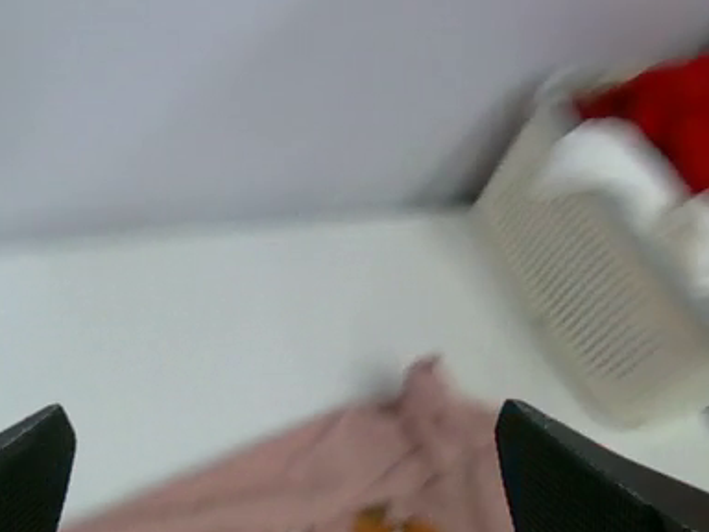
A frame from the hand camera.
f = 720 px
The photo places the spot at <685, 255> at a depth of 72 cm.
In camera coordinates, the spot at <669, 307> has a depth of 69 cm.
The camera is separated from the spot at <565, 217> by 77 cm.
